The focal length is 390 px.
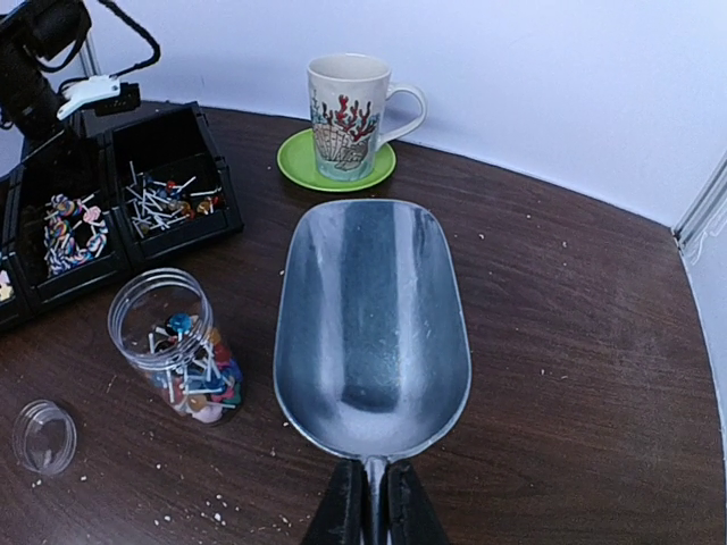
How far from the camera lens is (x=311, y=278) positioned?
13.7 cm

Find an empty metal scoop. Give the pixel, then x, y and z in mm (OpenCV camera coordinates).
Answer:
(373, 318), at (1, 18, 140)

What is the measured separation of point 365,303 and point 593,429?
0.280m

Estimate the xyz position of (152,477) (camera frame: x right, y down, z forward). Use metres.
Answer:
(-0.166, 0.159, 0.234)

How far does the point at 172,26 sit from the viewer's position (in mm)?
512

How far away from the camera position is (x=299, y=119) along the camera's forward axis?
572mm

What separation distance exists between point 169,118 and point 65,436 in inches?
14.34

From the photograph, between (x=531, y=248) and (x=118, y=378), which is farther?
(x=531, y=248)

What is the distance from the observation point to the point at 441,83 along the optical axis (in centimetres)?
48.8

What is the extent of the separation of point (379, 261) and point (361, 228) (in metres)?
0.015

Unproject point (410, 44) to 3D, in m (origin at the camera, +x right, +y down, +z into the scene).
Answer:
(0.056, -0.305, 0.459)

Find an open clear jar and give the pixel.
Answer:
(176, 358)

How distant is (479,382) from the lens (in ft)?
1.028

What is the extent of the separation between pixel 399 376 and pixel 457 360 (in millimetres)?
23

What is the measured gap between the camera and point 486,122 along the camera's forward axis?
51.0 cm

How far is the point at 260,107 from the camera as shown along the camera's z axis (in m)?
0.597

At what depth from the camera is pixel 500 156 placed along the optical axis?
0.538 metres

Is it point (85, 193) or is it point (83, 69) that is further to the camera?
point (83, 69)

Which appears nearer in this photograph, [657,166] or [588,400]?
[588,400]
